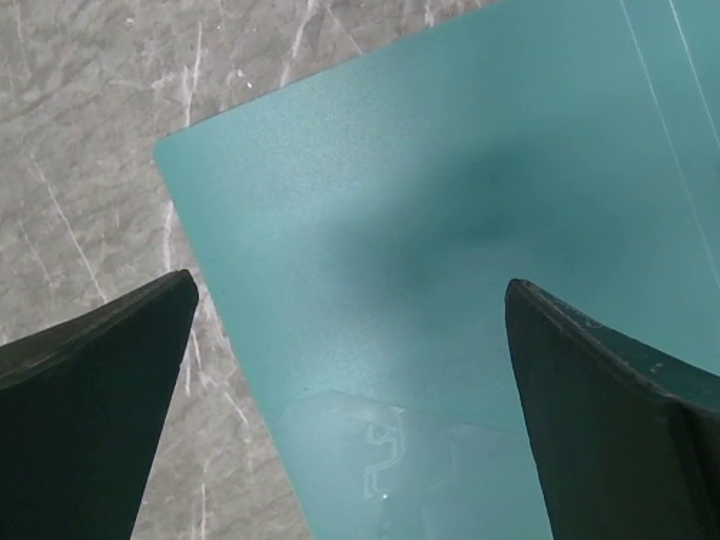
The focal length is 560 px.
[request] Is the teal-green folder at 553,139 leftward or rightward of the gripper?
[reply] right
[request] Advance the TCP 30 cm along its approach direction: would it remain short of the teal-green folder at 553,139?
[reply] No.
